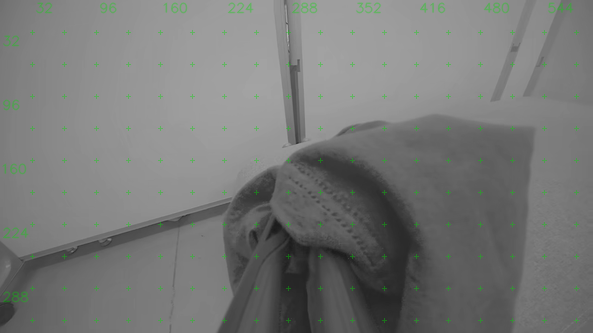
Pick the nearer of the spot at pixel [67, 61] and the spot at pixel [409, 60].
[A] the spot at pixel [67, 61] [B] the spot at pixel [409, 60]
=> [A] the spot at pixel [67, 61]
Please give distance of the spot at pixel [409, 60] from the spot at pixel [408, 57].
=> 19 mm.
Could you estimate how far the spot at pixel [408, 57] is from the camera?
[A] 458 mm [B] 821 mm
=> [B] 821 mm
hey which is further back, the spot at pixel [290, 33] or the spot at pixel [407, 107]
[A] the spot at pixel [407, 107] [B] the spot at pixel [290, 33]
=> [A] the spot at pixel [407, 107]
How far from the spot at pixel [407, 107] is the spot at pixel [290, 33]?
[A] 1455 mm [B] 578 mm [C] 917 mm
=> [B] 578 mm
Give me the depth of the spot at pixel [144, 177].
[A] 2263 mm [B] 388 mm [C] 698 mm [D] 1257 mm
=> [C] 698 mm
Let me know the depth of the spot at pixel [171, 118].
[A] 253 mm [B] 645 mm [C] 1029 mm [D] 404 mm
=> [B] 645 mm
